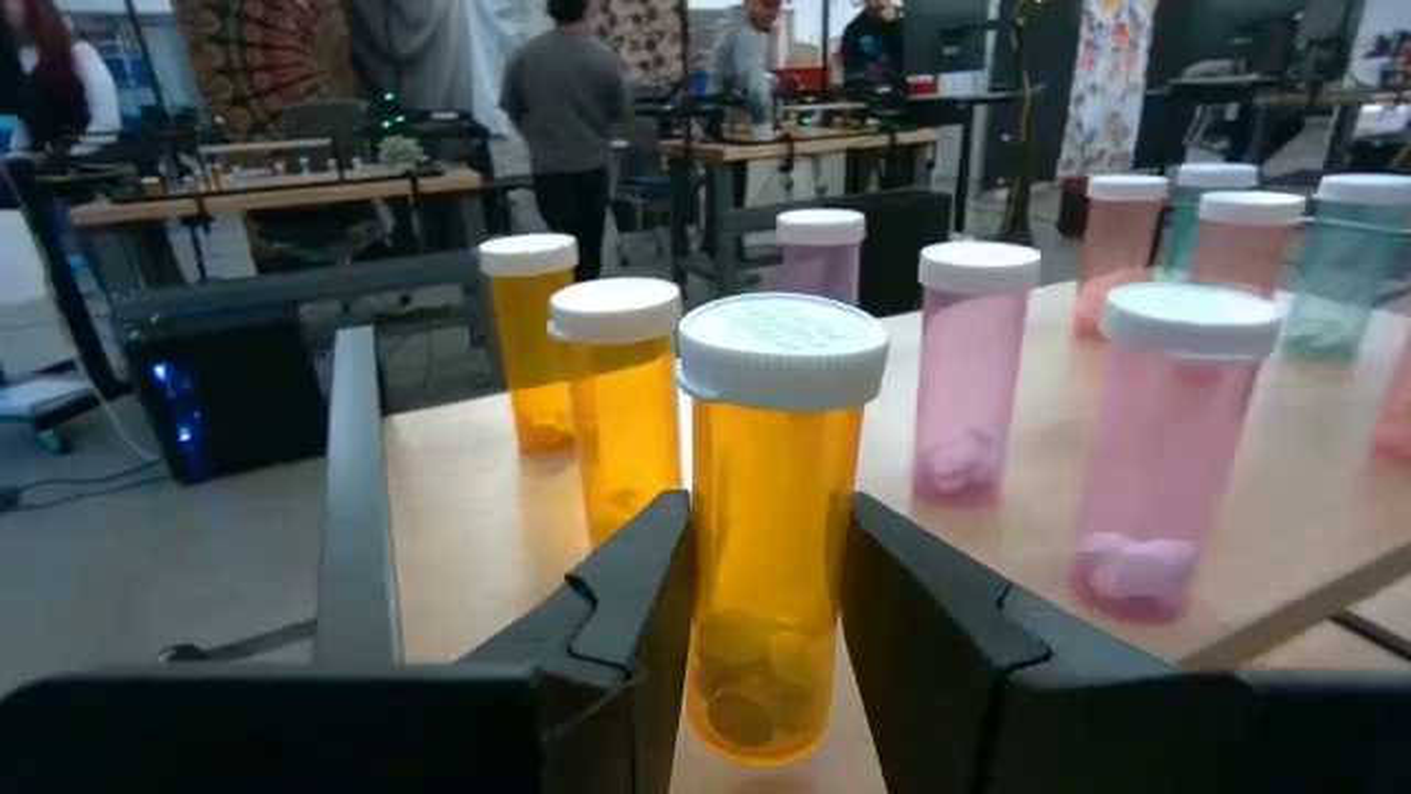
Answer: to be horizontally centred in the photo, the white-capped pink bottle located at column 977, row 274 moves left.
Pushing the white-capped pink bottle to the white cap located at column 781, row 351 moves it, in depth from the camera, closer
